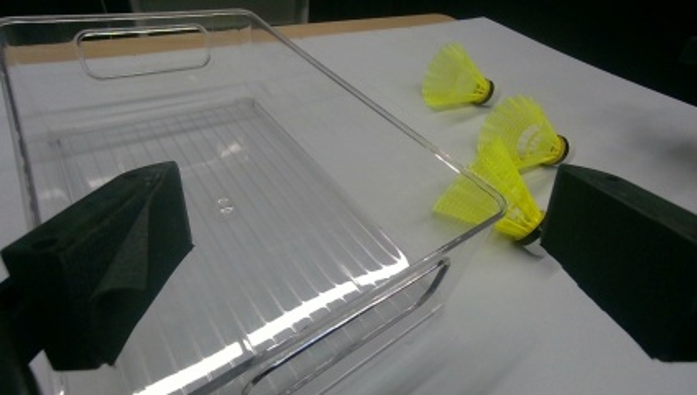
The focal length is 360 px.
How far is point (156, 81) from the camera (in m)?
0.289
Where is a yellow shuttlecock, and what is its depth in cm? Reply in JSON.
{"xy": [456, 86], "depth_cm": 37.3}
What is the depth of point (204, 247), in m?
0.205
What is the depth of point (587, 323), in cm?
20.5
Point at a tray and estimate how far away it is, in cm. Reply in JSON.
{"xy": [318, 270], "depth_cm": 20.4}
